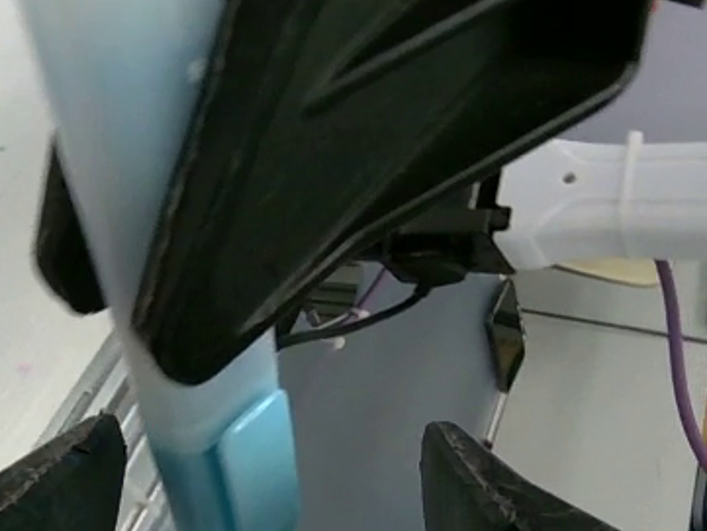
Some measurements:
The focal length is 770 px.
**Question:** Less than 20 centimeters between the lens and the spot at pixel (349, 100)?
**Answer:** Yes

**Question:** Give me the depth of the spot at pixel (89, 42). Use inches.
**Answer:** Approximately 3 inches

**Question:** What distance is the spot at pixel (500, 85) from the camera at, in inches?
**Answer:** Approximately 4 inches

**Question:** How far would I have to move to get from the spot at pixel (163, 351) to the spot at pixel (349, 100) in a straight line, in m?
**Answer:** Approximately 0.04 meters

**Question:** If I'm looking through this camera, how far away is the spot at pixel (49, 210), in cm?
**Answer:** Approximately 9 centimeters

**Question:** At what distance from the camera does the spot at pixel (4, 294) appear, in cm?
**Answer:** Approximately 32 centimeters

